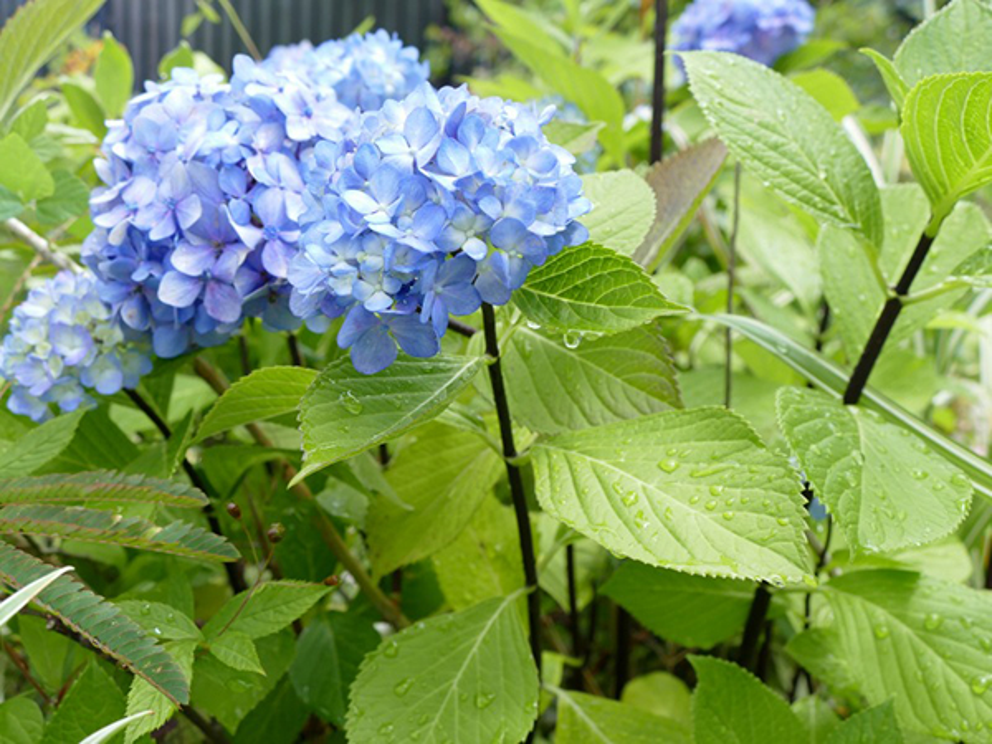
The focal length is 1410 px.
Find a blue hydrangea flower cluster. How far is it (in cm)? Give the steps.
Position in the image: (222, 187)
Opposite edges: (119, 316), (371, 35)
Size in pixels = sqrt((371 - 119)**2 + (316 - 35)**2) = 377 px
Real size ~ 20.3 cm
Distance from the camera = focal length * real size / size in pixels = 1410 * 20.3 / 377 = 75.9 cm
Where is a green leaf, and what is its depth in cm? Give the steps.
Position in the image: (680, 495)
Opposite edges: (531, 455), (802, 524)
Size in pixels = sqrt((802 - 531)**2 + (524 - 455)**2) = 280 px
Real size ~ 13.3 cm
Distance from the camera = focal length * real size / size in pixels = 1410 * 13.3 / 280 = 67.0 cm
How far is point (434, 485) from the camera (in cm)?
83.3
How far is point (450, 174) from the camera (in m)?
0.634
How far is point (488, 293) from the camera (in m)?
0.637
